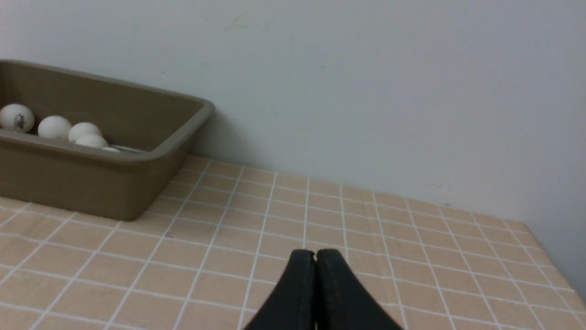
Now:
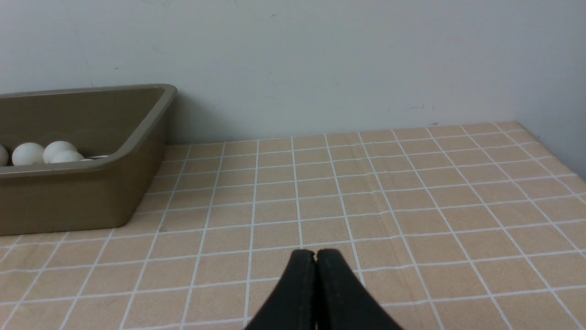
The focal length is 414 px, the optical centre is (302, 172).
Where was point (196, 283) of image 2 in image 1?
[192, 297]
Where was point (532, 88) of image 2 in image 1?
[545, 196]
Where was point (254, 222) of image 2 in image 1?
[259, 252]
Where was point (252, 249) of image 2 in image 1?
[252, 278]
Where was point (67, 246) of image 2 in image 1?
[73, 226]
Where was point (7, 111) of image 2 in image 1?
[48, 80]
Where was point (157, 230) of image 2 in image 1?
[164, 234]
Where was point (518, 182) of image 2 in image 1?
[518, 283]
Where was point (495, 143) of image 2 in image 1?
[501, 239]
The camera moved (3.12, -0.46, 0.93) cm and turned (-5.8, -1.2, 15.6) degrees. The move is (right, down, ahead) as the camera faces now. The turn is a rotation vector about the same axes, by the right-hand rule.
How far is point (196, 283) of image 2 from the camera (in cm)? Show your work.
Same point in image 1: (192, 297)
Lens distortion: small
With the camera's turn undone = (192, 297) rotated by (5.8, 1.2, -15.6) degrees = (235, 275)
Disparity in x = 235 − 196 = 39 px
Pixels from centre = 235 − 302 = -67 px
Depth = (focal length × move right − pixels from centre × move ahead) ÷ disparity = (414 × 3.12 − (-67) × 0.93) ÷ 39 = (1291.68 − (-62.31)) ÷ 39 = 1353.99 ÷ 39 = 34.7 cm
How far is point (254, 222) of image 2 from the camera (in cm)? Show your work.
Same point in image 1: (259, 252)
Lens distortion: small
With the camera's turn undone = (259, 252) rotated by (5.8, 1.2, -15.6) degrees = (285, 217)
Disparity in x = 285 − 254 = 31 px
Pixels from centre = 285 − 302 = -17 px
Depth = (focal length × move right − pixels from centre × move ahead) ÷ disparity = (414 × 3.12 − (-17) × 0.93) ÷ 31 = (1291.68 − (-15.81)) ÷ 31 = 1307.49 ÷ 31 = 42.2 cm
